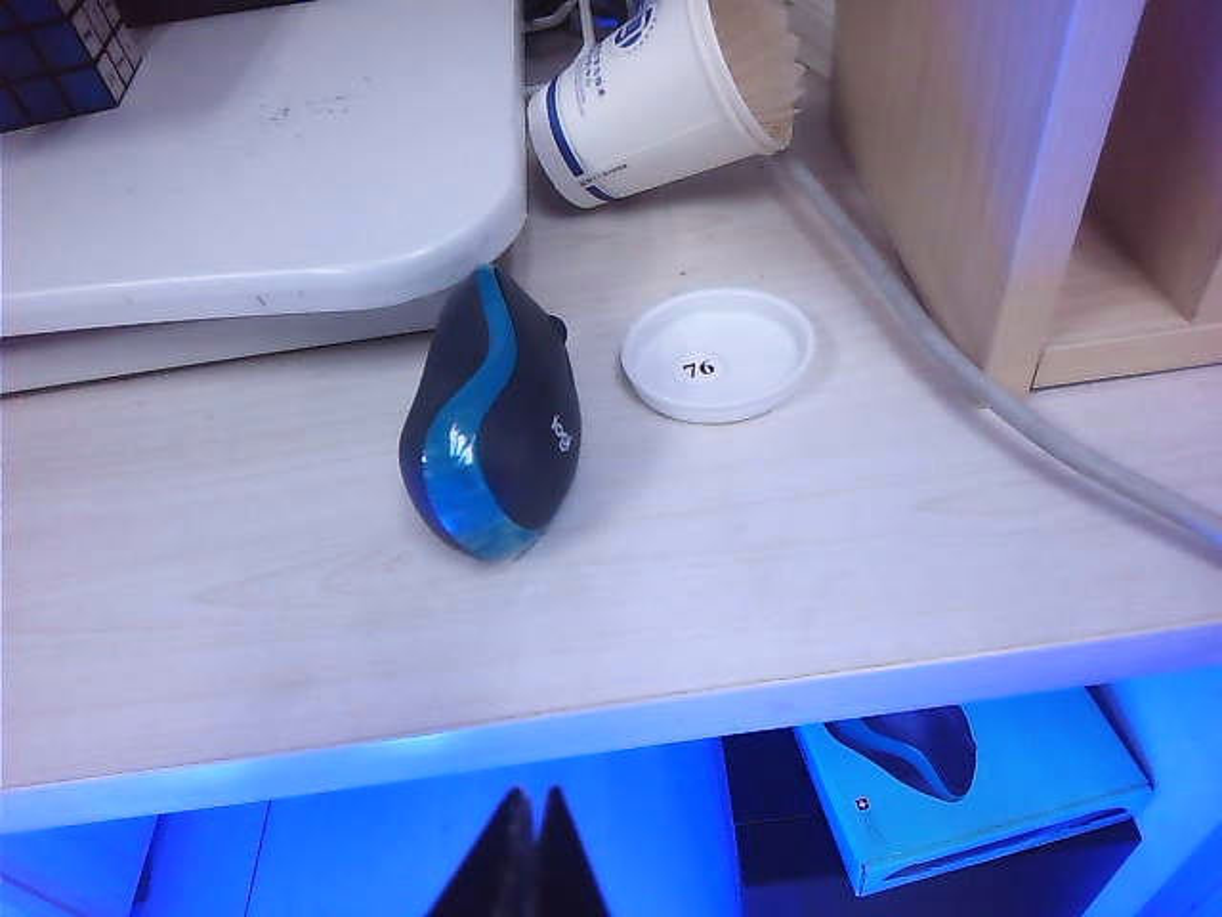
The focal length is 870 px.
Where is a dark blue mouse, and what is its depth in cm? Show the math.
Pixel: (493, 430)
Opposite edges: (419, 390), (578, 442)
Size in the image = sqrt((578 - 419)^2 + (442 - 390)^2) = 167 px
Actual size ≈ 4.8 cm
Depth = focal length * actual size / size in the image = 870 * 4.8 / 167 = 25.0 cm
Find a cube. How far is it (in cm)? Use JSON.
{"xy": [56, 54], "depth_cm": 37.2}
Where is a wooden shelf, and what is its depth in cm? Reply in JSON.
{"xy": [993, 172], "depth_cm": 24.1}
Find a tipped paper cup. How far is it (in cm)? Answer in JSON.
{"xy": [659, 86], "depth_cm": 32.6}
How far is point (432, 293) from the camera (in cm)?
28.8
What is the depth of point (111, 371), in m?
0.34
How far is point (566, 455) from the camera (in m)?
0.25
